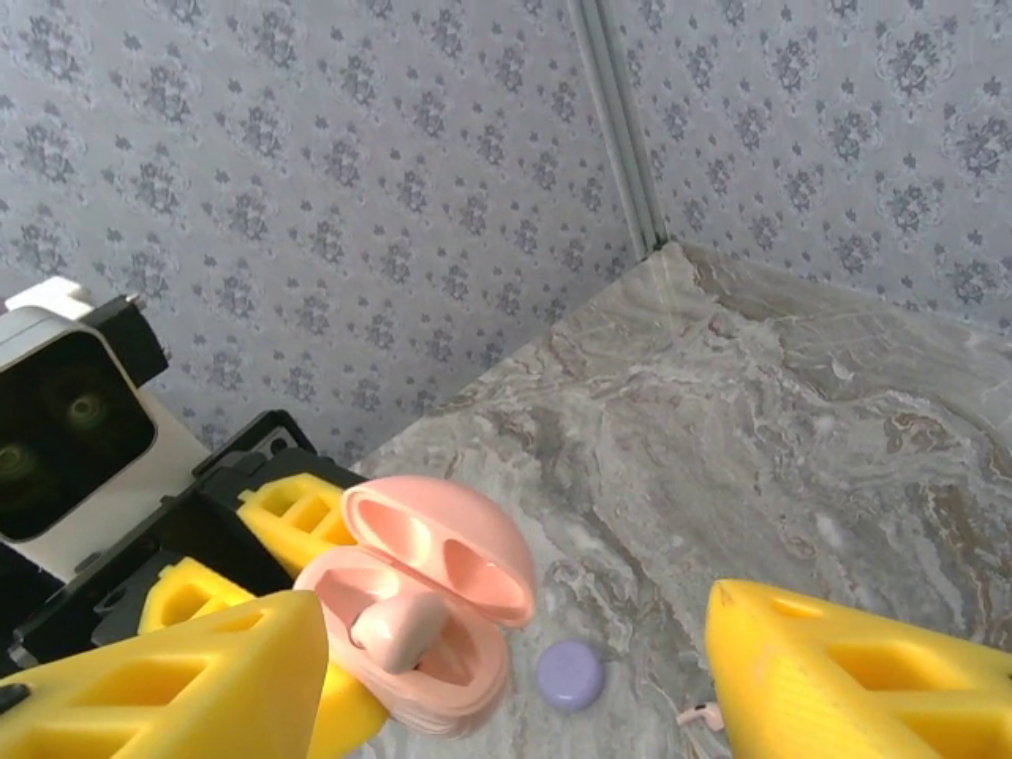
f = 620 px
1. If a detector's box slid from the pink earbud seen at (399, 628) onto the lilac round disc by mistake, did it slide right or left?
right
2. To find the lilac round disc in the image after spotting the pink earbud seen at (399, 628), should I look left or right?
right
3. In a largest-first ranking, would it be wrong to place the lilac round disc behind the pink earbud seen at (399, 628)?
yes
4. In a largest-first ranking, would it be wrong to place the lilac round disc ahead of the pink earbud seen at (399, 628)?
no
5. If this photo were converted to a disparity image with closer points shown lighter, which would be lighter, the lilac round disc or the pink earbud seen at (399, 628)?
the pink earbud
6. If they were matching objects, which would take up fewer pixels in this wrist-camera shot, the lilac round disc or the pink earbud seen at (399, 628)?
the lilac round disc
